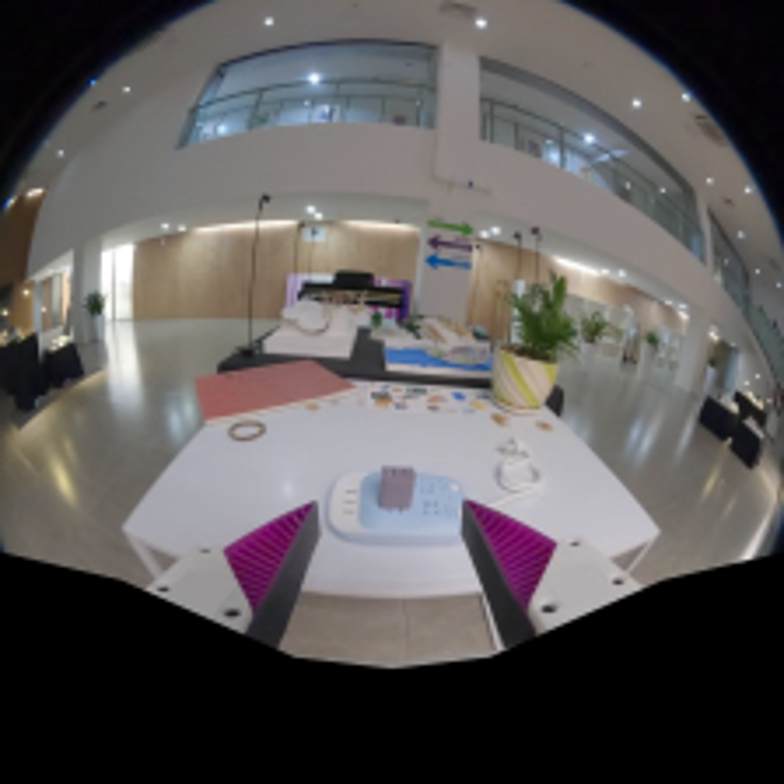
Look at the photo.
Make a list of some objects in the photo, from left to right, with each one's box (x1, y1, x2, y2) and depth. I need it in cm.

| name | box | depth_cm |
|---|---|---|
| red folder | [196, 360, 354, 420] | 62.4 |
| light blue power strip | [357, 472, 462, 542] | 34.0 |
| potted green plant | [490, 273, 578, 413] | 66.8 |
| white cable | [497, 458, 539, 494] | 49.1 |
| potted green plant | [581, 312, 612, 368] | 423.0 |

